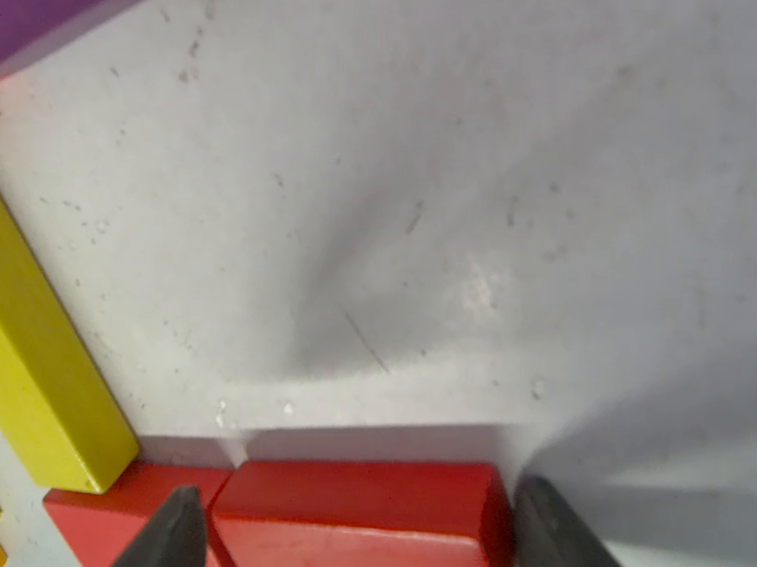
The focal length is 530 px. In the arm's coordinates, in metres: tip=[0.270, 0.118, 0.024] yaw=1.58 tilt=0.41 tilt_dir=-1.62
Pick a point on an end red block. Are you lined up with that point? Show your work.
End red block: at (369, 543)
Spot straight below the gripper: (366, 496)
Error right in the image ≈ 0.002 m
Error up in the image ≈ -0.006 m
Image right, in the arm's axes = (cos(yaw), sin(yaw)) = (cos(1.58), sin(1.58)) = (-0.009, 1.000)
Image up, in the arm's axes = (-sin(yaw), cos(yaw)) = (-1.000, -0.009)
Move = error right × image right + error up × image up = 0.002 × (-0.009, 1.000) + (-0.006) × (-1.000, -0.009) = (0.006, 0.002) m
New position = tip + move = (0.270, 0.118) + (0.006, 0.002) = (0.276, 0.120) m
Length of the move = √(0.006² + 0.002²) = 0.006 m
Lined up (within 0.02 m)? 0.006 < 0.02, so yes
